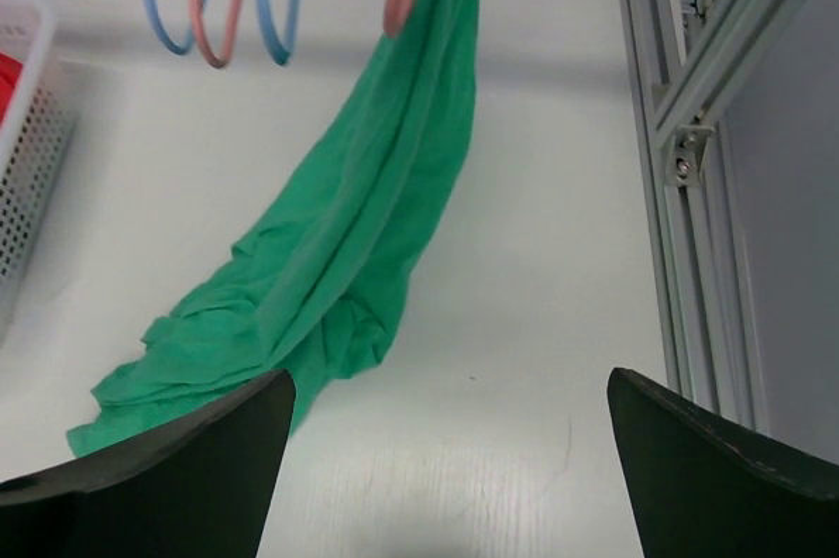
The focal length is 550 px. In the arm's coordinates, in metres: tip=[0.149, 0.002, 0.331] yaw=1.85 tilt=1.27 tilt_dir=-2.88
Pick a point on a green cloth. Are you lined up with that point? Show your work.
Green cloth: at (305, 300)
Going straight down, the gripper lands at: (436, 487)
Offset right in the picture ≈ -0.075 m
Offset up in the picture ≈ 0.084 m
Picture right, in the arm's axes = (cos(yaw), sin(yaw)) = (cos(1.85), sin(1.85)) = (-0.276, 0.961)
Picture up, in the arm's axes = (-sin(yaw), cos(yaw)) = (-0.961, -0.276)
Move = offset right × picture right + offset up × picture up = -0.075 × (-0.276, 0.961) + 0.084 × (-0.961, -0.276) = (-0.060, -0.095) m
Target = tip + move = (0.149, 0.002) + (-0.060, -0.095) = (0.089, -0.093) m
Distance to move = √((-0.060)² + (-0.095)²) = 0.112 m
Lined up (within 0.02 m)? 0.112 ≥ 0.02, so no
